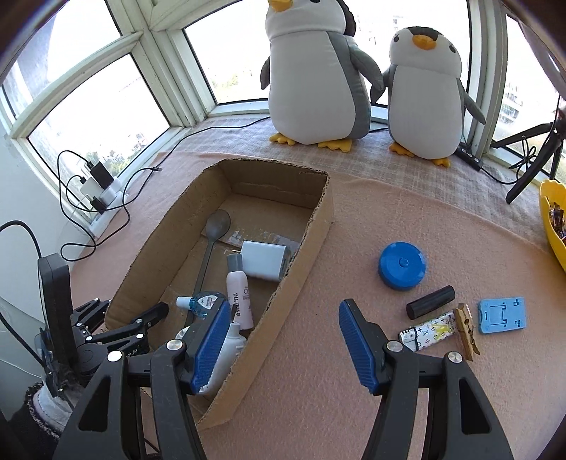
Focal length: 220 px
> What's the depth of point (261, 322) in this frame?
Around 14.2 centimetres.
> Does the camera see point (442, 256) at a greater distance than point (346, 414)?
Yes.
> What's the distance from my viewpoint to point (212, 327)?
Around 8.9 centimetres.
> Tell me by how much point (358, 139) is farther from the camera than point (365, 109).
Around 5.9 centimetres.
> How far is point (365, 109) located from point (442, 256)?
Around 24.1 centimetres.
> Find the distance between point (248, 344) and the camera.
Around 13.6 centimetres.
